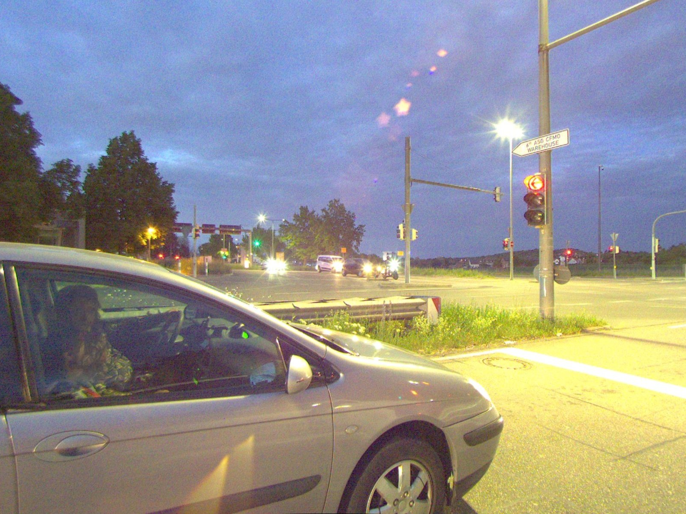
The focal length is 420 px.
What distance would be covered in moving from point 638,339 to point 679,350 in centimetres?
87

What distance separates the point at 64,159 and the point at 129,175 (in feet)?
28.3

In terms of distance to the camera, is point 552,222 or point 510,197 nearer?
point 552,222

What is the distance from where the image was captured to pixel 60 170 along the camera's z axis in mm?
30073

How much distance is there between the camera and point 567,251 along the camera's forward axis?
48.4m

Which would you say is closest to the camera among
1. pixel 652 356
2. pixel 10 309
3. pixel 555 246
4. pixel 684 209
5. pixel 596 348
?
pixel 10 309

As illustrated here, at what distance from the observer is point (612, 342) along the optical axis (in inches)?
314

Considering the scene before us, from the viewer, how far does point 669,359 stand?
21.8ft

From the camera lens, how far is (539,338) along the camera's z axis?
8187 millimetres

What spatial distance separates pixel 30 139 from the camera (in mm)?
27568

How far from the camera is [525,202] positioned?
9.68 metres

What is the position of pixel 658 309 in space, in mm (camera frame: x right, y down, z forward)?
(10275, 1630, 13946)

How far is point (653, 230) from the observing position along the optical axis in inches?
1470

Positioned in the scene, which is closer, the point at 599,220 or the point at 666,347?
the point at 666,347

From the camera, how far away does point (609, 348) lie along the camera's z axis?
7380 mm

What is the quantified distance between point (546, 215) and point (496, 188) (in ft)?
66.1

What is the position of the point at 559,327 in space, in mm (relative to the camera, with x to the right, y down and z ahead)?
(4584, 1437, 9027)

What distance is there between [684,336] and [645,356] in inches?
110

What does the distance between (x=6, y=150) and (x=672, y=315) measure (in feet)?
114

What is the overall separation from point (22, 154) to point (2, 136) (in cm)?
189

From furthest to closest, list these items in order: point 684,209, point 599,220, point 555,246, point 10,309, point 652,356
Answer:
point 599,220 → point 684,209 → point 555,246 → point 652,356 → point 10,309

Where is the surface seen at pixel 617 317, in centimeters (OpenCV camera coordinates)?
(734, 156, 1141)

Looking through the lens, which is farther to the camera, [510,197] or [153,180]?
[153,180]
